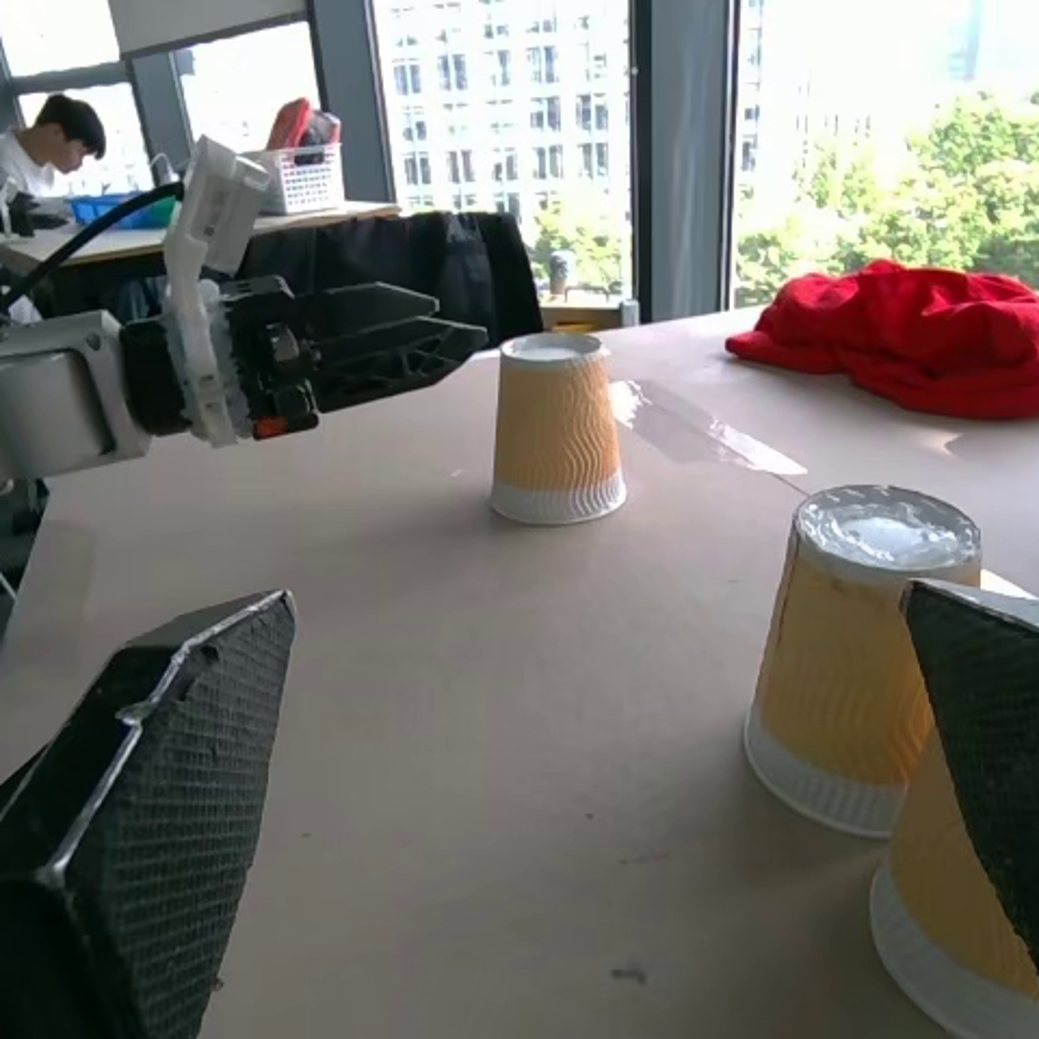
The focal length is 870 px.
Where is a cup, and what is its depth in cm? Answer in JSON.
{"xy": [557, 470], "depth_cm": 42.9}
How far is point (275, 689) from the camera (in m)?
0.10
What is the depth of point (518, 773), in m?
0.28
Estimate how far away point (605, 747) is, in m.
0.29
